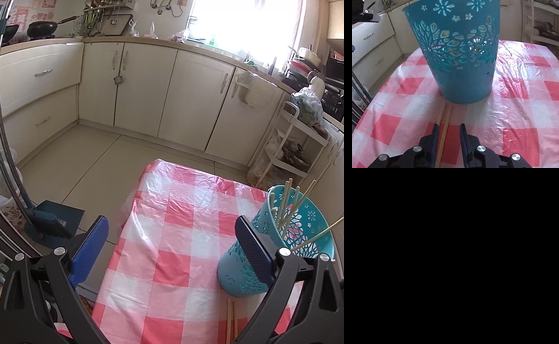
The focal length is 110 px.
A string stretched from the red-and-white checked table at (532, 124) to the teal cut-out basket at (459, 50) would measure 144 mm.
As for point (392, 57) and the teal cut-out basket at (459, 50), the farther away is point (392, 57).
Of point (487, 19) and the red-and-white checked table at (532, 124), the lower depth value goes to point (487, 19).
In the real scene, point (473, 28) and point (380, 41) are separated by 1348 mm, point to point.
